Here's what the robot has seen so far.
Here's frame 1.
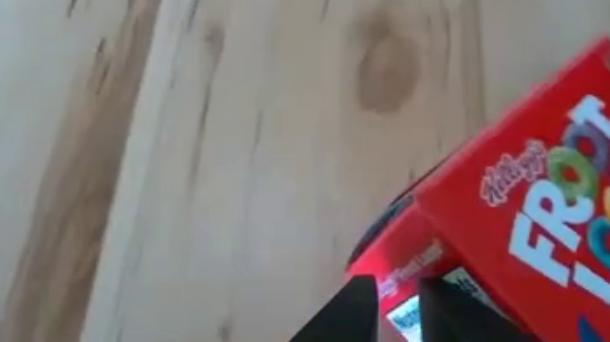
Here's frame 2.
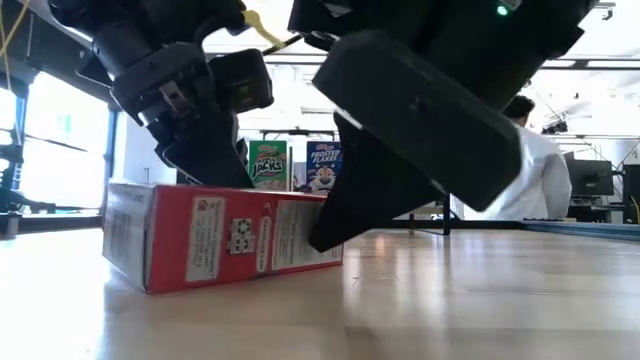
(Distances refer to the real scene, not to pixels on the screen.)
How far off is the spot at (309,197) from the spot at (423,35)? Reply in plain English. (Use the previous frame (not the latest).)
Close to 6.4 centimeters.

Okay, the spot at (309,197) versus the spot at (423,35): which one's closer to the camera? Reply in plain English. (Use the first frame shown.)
It's the spot at (309,197).

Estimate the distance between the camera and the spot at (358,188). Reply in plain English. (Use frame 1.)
About 14.9 centimeters from the camera.

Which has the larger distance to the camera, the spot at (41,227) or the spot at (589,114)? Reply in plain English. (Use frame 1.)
The spot at (41,227) is deeper.

